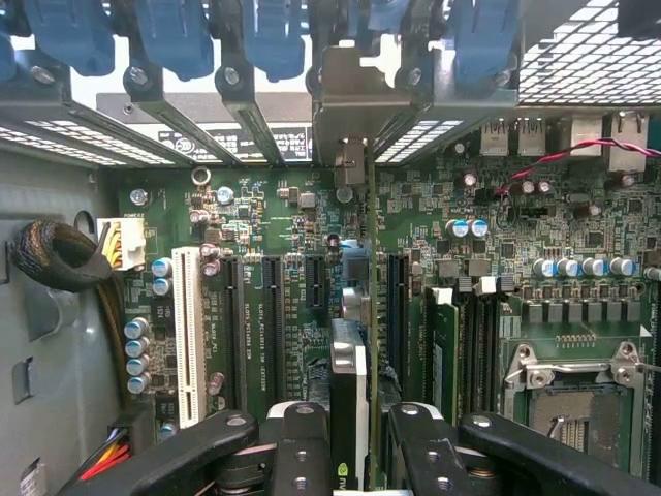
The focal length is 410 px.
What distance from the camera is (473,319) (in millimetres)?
204

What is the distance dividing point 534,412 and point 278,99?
0.208 m

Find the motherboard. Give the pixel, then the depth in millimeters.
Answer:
(288, 222), 202 millimeters

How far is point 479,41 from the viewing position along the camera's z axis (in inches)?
3.16

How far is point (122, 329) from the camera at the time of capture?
0.653ft

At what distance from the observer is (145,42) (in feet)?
0.254

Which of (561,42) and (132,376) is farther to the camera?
(132,376)

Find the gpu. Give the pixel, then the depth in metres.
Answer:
(348, 388), 0.131 metres

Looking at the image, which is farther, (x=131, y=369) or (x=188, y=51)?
(x=131, y=369)

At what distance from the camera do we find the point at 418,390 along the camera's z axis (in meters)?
0.209

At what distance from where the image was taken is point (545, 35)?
0.327ft

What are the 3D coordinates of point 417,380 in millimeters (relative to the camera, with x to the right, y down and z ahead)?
(45, 66, 209)

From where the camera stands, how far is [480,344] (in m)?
0.208

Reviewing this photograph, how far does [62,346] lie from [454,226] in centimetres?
18.1

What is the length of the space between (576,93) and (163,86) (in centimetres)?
14.6

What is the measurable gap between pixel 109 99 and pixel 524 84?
7.28 inches

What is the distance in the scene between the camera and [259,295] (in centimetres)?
20.3

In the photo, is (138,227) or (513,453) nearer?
(513,453)

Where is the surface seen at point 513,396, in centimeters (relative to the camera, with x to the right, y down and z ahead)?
(9.7, 7.5, 21.2)
